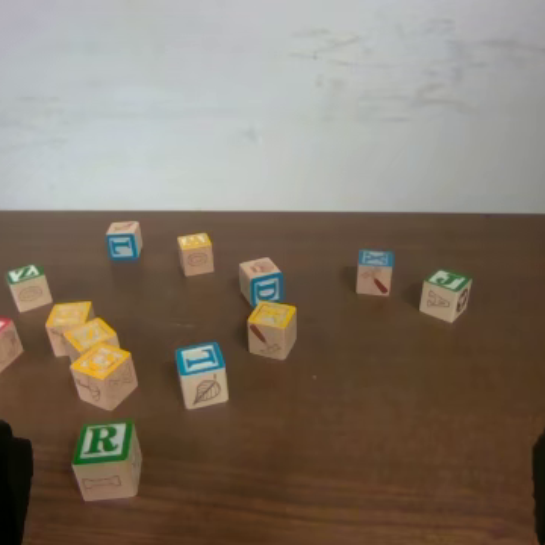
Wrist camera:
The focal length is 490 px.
Q1. If paper is unrolled rightward across the image from beyond both, which of the cube at pixel (199, 361) or the block at pixel (108, 447) vanishes under it first?
A1. the block

Q2. Were the cube at pixel (199, 361) swapped with the block at pixel (108, 447), would the cube at pixel (199, 361) move toward the left side of the frame?
A2. yes

